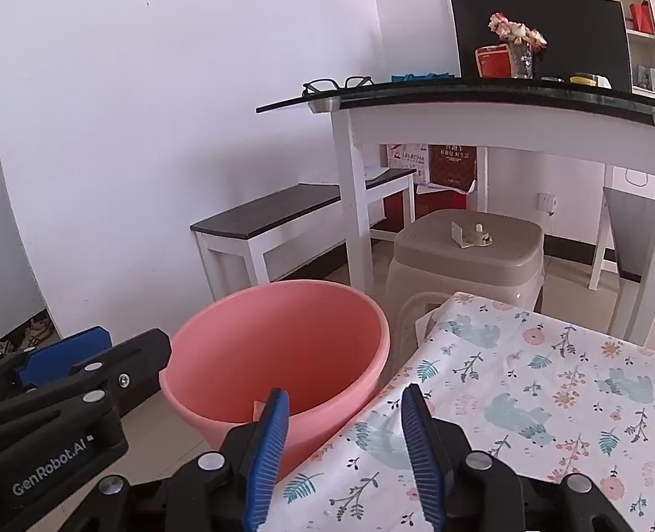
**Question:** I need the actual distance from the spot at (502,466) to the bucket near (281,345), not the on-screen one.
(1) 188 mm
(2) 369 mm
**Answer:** 2

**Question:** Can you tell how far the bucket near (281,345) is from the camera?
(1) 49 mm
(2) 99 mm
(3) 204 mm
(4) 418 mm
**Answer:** 4

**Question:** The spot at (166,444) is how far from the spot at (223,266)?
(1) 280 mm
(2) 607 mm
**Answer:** 2

